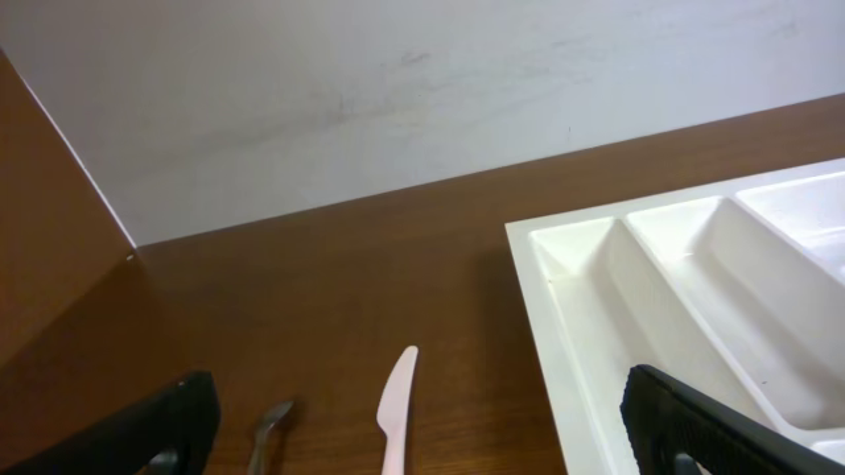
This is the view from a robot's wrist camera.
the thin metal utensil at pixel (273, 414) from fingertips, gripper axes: 11 cm to the left / 18 cm down / 15 cm forward
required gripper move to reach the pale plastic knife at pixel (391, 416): 2 cm to the left / 16 cm down / 14 cm forward
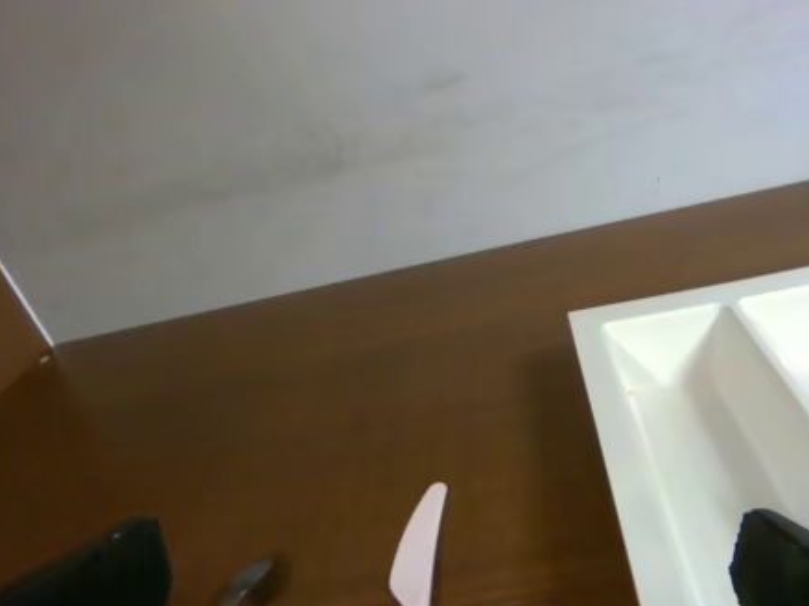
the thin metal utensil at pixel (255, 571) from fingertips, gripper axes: 10 cm to the left / 18 cm down / 15 cm forward
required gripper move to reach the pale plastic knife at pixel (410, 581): 2 cm to the left / 16 cm down / 14 cm forward
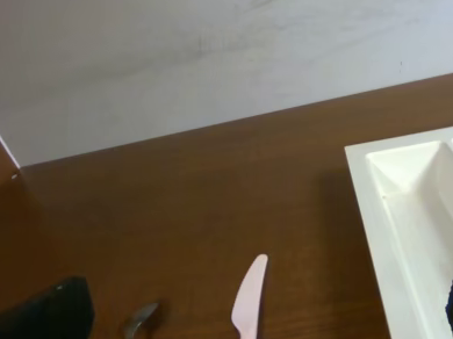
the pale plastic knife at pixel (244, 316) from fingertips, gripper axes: 2 cm to the left / 16 cm down / 14 cm forward
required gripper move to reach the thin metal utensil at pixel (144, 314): 11 cm to the left / 18 cm down / 15 cm forward
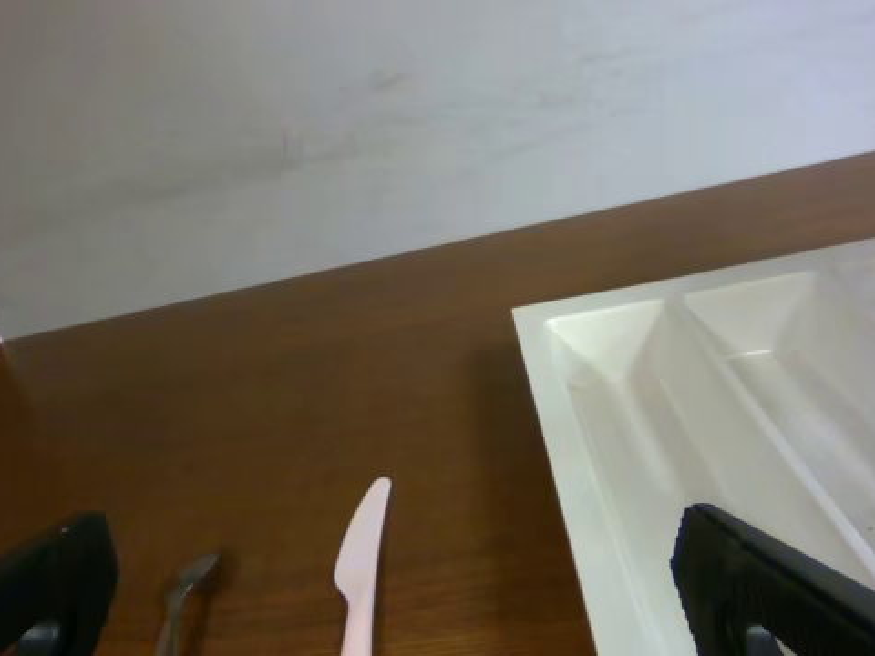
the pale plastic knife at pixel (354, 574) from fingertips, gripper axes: 2 cm to the left / 16 cm down / 14 cm forward
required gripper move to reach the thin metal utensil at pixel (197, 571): 11 cm to the left / 18 cm down / 15 cm forward
